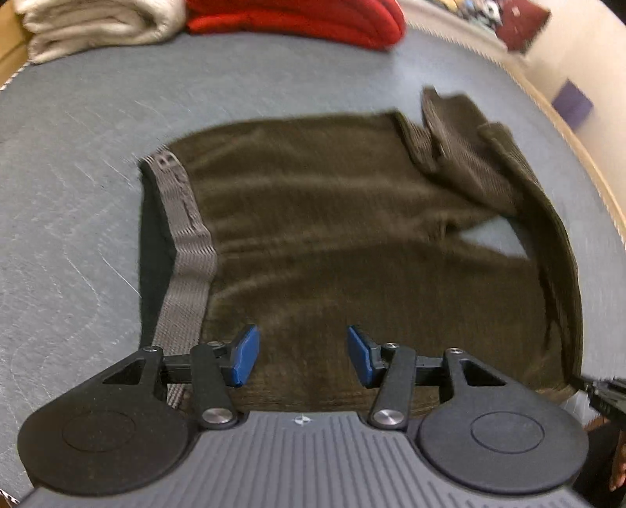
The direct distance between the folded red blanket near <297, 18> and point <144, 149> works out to 20.9 inches.
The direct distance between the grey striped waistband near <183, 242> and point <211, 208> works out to 1.8 inches.
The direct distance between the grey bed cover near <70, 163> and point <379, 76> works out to 23.2 inches.
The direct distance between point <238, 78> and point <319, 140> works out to 8.2 inches.
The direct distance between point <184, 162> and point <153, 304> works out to 6.6 inches.
